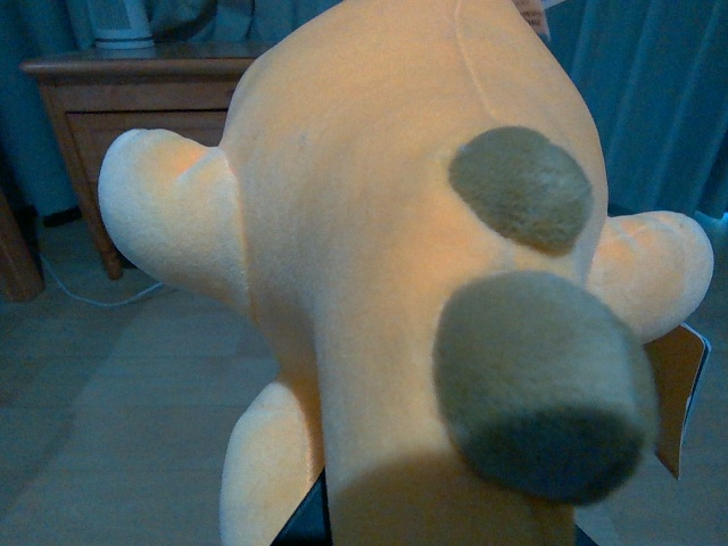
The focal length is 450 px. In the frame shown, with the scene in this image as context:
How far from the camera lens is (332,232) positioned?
76 mm

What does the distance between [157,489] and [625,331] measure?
30.16 inches

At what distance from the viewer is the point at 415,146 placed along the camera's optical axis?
0.234 feet

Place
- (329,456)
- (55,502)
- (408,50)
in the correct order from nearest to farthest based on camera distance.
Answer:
(329,456), (408,50), (55,502)

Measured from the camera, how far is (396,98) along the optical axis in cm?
8.6

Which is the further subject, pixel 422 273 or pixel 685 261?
pixel 685 261

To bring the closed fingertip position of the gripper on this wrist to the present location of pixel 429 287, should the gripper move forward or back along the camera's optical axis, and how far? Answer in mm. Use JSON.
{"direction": "back", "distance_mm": 43}

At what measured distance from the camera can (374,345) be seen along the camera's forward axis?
60 millimetres

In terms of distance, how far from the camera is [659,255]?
12.4cm

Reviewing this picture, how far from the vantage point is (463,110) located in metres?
0.079

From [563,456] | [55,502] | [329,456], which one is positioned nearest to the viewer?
[563,456]

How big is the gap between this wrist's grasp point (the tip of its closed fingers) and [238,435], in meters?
0.052

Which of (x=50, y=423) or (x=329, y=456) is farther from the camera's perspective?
(x=50, y=423)

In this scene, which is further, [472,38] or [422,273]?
[472,38]

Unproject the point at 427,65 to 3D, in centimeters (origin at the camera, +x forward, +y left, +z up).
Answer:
(9.4, -1.3, 4.4)

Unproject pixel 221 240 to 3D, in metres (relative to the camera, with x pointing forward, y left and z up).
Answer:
(0.108, 0.034, 0.009)

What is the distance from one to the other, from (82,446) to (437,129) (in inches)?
34.11

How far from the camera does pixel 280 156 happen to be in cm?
9.9

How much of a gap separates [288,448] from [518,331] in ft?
0.278

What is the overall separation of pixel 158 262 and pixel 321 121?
0.055m

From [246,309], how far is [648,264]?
0.109 meters

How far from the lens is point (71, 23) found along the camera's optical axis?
115.9 cm

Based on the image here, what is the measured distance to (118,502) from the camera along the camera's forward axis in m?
0.649

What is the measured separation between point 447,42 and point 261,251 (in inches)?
2.46

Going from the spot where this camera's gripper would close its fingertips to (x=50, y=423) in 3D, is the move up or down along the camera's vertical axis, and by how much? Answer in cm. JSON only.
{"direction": "down", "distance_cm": 23.0}

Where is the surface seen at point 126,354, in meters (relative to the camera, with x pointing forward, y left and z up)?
(0.924, 0.487, -0.157)

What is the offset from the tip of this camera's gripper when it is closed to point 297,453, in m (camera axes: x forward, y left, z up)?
(0.013, 0.025, -0.022)
